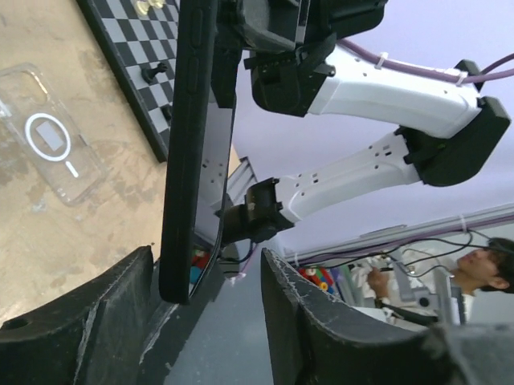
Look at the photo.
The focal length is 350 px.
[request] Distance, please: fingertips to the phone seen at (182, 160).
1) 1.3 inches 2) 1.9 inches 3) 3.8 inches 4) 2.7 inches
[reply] 2
